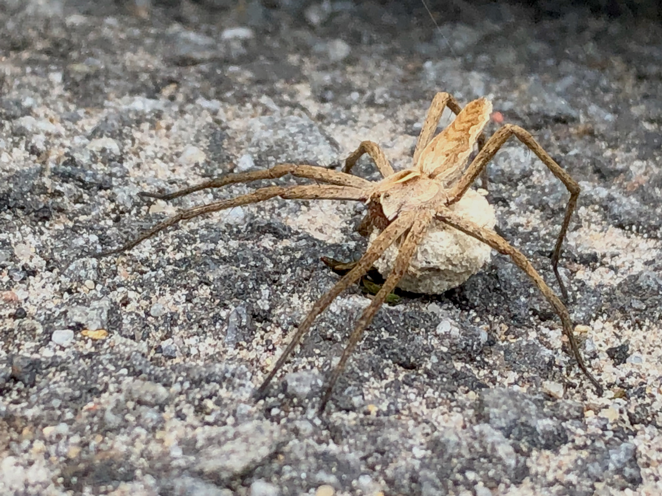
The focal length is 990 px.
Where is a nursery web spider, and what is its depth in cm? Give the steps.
Position in the image: (400, 211)
Edge pixels: (98, 255), (579, 188)
Span in pixels = √((579 − 98)² + (255 − 188)²) = 486 px
True span ≈ 4.3 cm
Distance = focal length × true span ÷ span in pixels = 990 × 4.3 ÷ 486 = 8.8 cm
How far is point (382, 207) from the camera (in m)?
0.087
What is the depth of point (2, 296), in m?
0.084
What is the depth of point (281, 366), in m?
0.080
